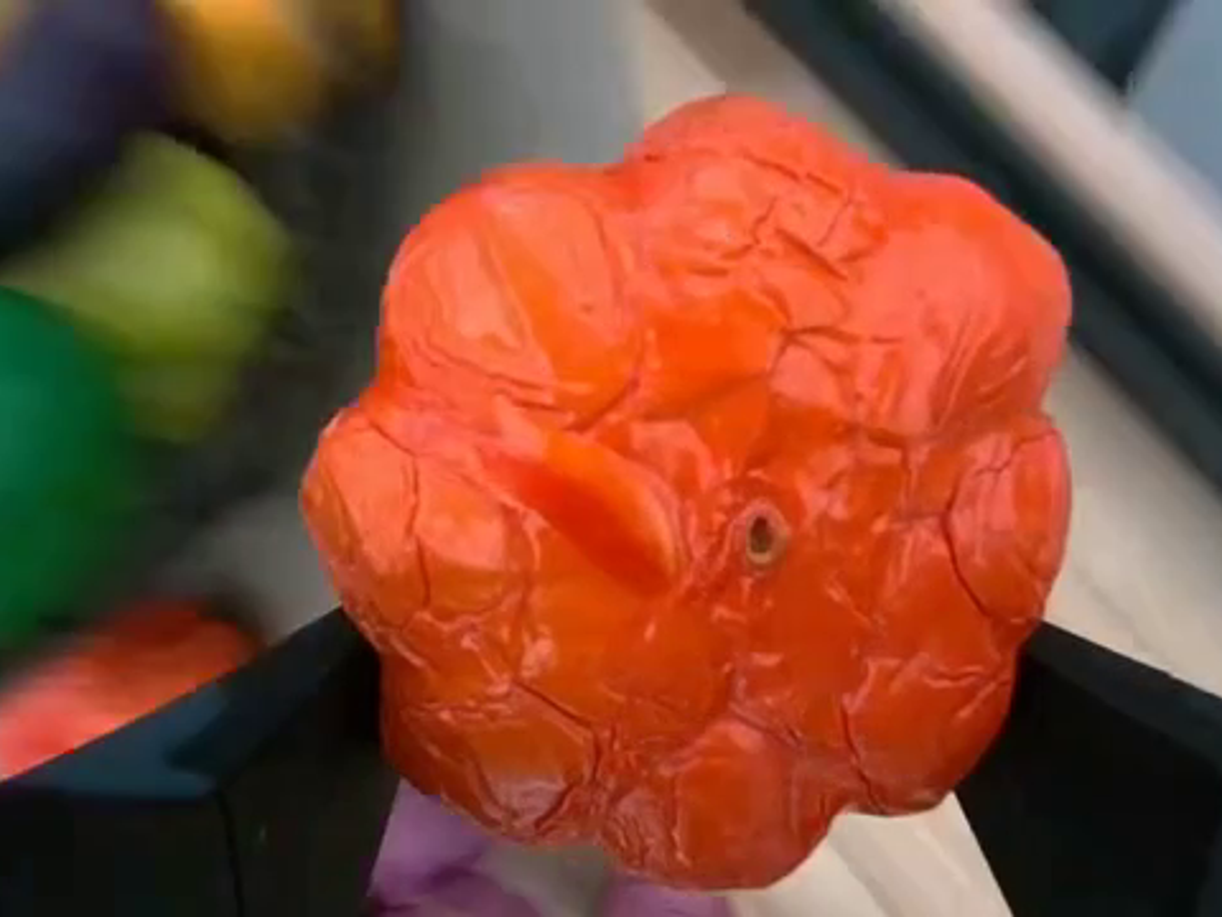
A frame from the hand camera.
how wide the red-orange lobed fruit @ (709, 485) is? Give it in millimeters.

66 mm

